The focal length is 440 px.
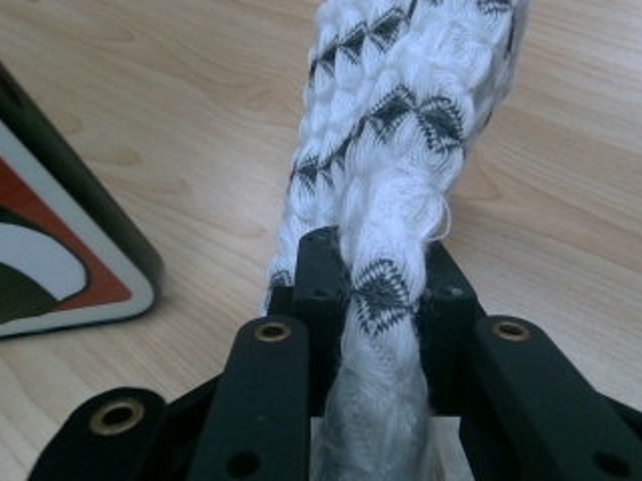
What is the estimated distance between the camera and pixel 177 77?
0.240 meters

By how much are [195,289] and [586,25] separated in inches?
8.28

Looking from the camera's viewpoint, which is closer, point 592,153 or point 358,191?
point 358,191

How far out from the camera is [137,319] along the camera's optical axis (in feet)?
0.620

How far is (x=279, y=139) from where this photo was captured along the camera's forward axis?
208mm

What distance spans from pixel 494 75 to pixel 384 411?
0.204 feet

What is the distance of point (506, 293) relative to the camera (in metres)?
0.158

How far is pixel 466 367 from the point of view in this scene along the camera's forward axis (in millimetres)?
75

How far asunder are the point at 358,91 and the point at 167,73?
18.9cm

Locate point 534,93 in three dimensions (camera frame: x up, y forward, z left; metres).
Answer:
(0.064, 0.186, -0.093)

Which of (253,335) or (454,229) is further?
(454,229)

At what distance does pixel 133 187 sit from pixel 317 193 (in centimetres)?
15.1

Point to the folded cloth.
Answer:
[388, 169]

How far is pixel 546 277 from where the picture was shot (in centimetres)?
15.7

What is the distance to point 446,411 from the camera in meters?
0.081

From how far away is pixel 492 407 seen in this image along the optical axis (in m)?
0.065

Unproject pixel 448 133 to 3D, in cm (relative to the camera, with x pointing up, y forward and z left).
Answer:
(1.9, 7.7, -2.3)

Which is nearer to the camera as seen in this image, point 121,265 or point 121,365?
point 121,265
